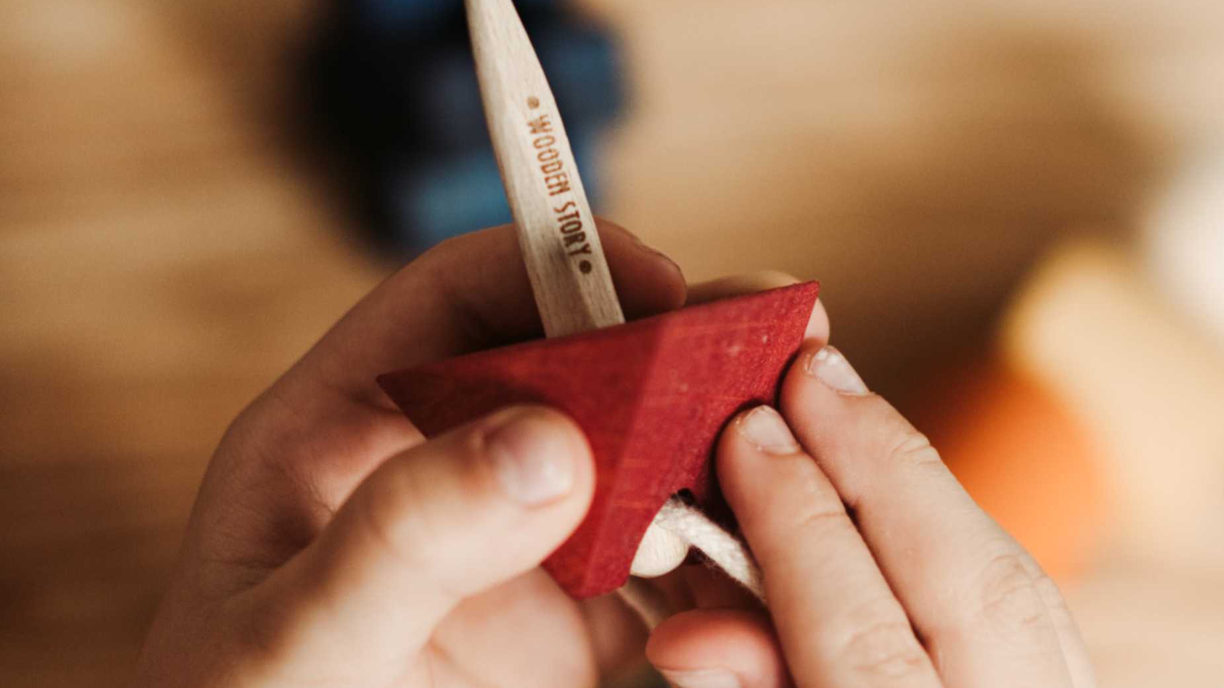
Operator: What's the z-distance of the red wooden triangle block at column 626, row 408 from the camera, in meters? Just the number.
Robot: 0.175
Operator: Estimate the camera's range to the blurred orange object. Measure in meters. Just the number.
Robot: 0.271
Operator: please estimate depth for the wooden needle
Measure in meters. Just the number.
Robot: 0.186
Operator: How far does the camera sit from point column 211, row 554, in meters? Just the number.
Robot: 0.208
